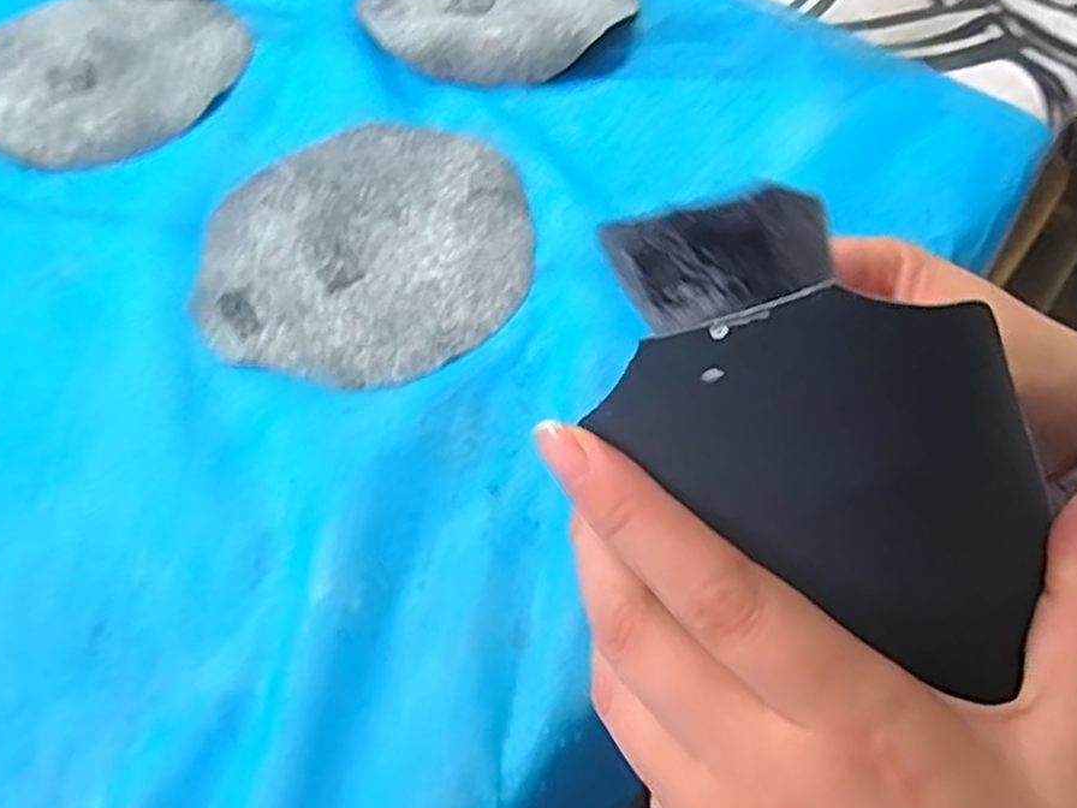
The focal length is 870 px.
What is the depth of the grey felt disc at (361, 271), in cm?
38.5
